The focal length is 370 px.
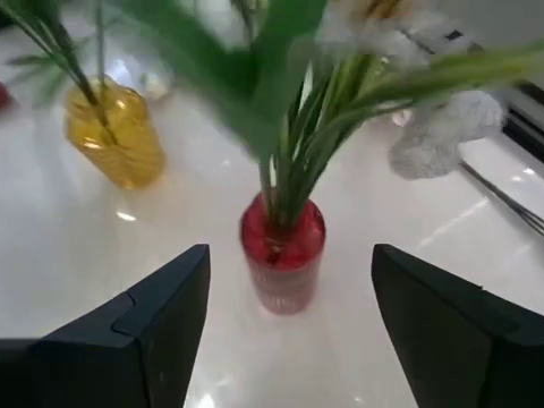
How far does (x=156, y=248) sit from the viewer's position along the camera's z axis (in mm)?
341

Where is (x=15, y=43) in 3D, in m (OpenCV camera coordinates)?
(-0.351, -0.219, 0.489)

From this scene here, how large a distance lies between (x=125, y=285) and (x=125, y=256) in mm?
27

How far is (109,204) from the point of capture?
1.197ft

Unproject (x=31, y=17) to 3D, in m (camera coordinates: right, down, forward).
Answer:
(-0.154, -0.119, 0.229)

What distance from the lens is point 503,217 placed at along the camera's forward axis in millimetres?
340

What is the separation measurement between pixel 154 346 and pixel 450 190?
1.161 ft

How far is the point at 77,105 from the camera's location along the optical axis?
0.973 feet

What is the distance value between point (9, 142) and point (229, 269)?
301 millimetres

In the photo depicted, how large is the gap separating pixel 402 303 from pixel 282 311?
0.696 ft

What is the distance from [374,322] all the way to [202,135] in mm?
256

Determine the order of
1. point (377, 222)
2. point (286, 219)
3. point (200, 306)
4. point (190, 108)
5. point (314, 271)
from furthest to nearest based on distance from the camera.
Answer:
point (190, 108) → point (377, 222) → point (314, 271) → point (286, 219) → point (200, 306)

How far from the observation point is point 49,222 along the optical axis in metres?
0.36

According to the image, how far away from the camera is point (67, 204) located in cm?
36.7

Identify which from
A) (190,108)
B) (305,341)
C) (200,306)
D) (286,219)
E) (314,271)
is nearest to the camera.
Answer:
(200,306)

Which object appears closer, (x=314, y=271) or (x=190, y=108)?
(x=314, y=271)

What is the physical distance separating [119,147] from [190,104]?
13.4 centimetres

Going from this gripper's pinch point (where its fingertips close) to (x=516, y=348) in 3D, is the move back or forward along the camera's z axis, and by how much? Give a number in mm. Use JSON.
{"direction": "back", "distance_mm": 53}

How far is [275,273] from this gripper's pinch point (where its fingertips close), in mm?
100

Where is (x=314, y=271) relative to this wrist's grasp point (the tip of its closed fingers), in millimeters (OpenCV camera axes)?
(18, 25, 122)

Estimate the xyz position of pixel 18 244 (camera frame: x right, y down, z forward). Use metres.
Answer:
(-0.245, 0.039, 0.348)

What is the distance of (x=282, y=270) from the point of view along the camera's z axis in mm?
200

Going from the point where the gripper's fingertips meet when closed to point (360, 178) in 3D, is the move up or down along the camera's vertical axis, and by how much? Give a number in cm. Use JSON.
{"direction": "up", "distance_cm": 4.3}

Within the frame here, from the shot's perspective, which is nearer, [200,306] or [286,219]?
[200,306]

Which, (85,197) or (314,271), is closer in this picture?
(314,271)

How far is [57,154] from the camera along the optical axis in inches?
15.65

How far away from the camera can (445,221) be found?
0.34m
